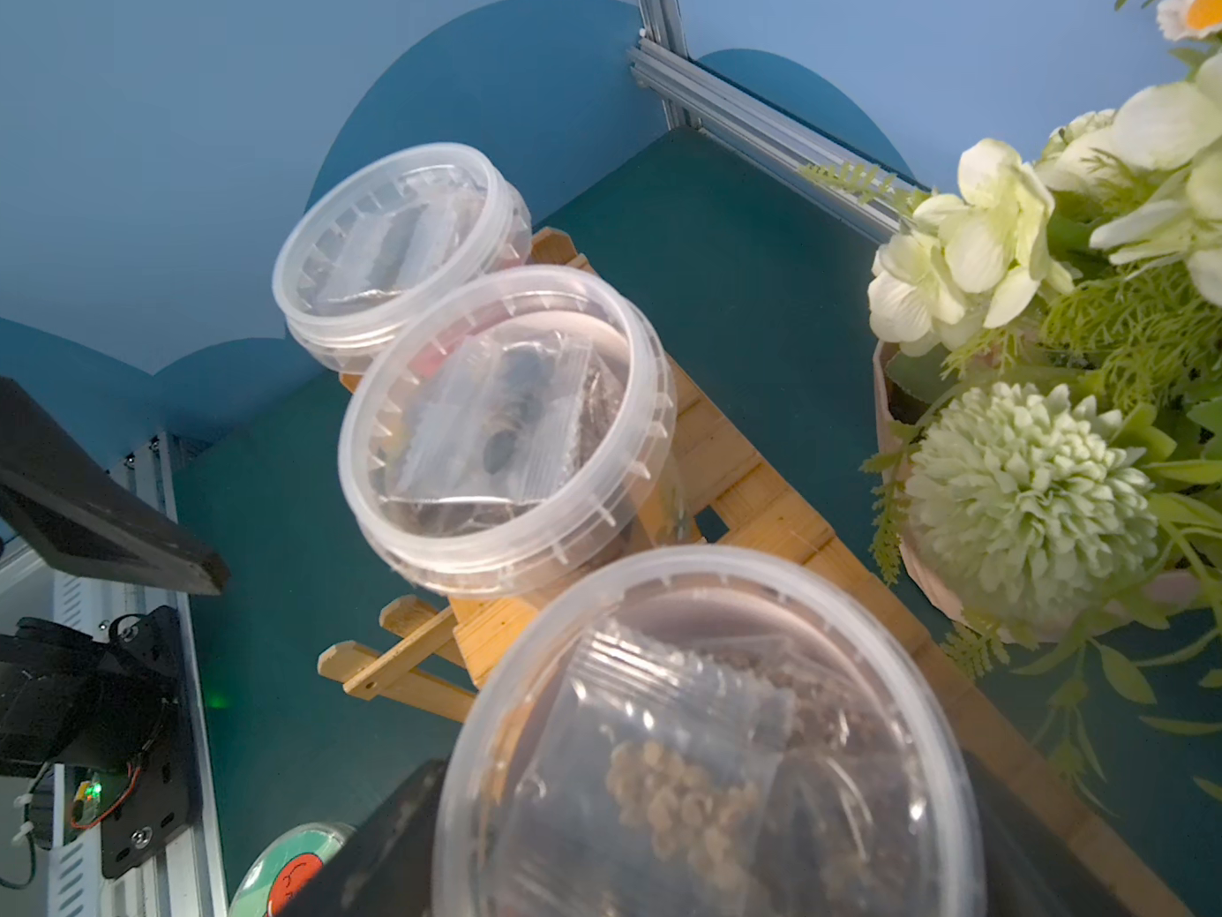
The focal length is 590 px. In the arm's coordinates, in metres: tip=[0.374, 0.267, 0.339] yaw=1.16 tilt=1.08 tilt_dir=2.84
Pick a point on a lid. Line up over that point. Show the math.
Lid: at (493, 487)
Spot straight below the gripper: (683, 796)
Offset right in the picture: about -0.035 m
Offset up in the picture: about 0.048 m
Picture right, in the arm's axes = (cos(yaw), sin(yaw)) = (cos(1.16), sin(1.16)) = (0.399, 0.917)
Picture up, in the arm's axes = (-sin(yaw), cos(yaw)) = (-0.917, 0.399)
Move = offset right * picture right + offset up * picture up = -0.035 * (0.399, 0.917) + 0.048 * (-0.917, 0.399) = (-0.058, -0.013) m
Target = tip + move = (0.374, 0.267) + (-0.058, -0.013) = (0.316, 0.254) m
Distance to move = sqrt((-0.058)^2 + (-0.013)^2) = 0.059 m
Lined up before moving (within 0.02 m)? 0.059 >= 0.02, so no
